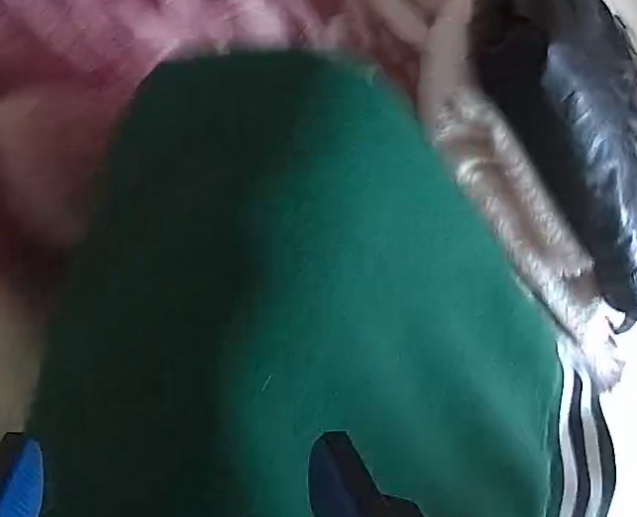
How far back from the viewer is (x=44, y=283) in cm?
22.6

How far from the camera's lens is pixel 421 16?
0.540 meters

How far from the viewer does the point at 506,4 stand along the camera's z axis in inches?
17.06

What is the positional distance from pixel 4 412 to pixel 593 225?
16.81 inches

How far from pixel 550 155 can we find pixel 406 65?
0.137m

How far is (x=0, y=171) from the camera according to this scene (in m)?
0.227

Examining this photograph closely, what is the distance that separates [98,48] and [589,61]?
1.122 feet

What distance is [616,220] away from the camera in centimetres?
44.7

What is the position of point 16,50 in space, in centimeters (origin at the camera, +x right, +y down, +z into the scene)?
(-13.5, -10.0, 24.8)

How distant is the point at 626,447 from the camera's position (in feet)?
2.011

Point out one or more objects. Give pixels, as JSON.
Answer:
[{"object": "green garment", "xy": [265, 362]}]

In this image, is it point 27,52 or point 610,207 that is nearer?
point 27,52

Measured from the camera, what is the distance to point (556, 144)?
41.5 cm

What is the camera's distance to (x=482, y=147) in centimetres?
44.5

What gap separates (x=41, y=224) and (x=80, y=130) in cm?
5.2

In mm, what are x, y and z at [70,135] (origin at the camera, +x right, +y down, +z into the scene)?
(-109, -56, 254)
